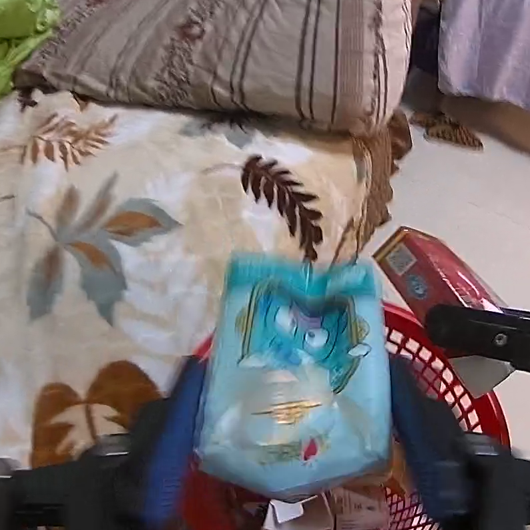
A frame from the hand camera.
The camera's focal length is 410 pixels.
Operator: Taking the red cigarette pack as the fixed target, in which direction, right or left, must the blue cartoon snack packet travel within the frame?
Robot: right
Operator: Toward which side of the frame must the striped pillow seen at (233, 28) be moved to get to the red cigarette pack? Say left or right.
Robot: right
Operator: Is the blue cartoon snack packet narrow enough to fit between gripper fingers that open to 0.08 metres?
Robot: yes
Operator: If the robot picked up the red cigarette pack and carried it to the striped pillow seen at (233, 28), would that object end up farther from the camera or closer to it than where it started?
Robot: farther
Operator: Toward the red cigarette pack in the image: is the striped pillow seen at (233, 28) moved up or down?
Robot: down
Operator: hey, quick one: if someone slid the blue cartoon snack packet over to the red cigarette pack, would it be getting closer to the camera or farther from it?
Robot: farther
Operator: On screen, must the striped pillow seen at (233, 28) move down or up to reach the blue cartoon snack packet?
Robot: down
